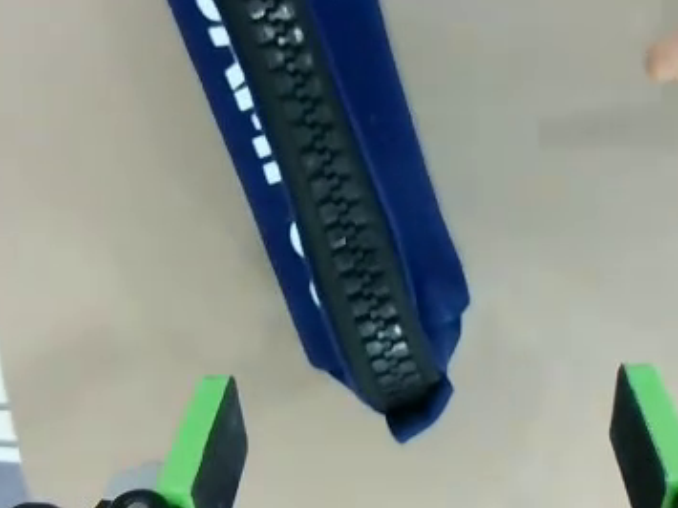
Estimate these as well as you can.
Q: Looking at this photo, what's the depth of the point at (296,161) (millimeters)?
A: 206 millimeters
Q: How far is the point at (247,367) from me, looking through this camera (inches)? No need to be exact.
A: 12 inches
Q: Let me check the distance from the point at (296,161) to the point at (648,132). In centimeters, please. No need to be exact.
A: 18 centimeters
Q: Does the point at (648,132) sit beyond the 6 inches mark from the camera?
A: yes
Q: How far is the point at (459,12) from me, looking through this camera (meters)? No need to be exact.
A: 0.28 meters
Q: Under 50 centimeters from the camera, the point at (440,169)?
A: yes
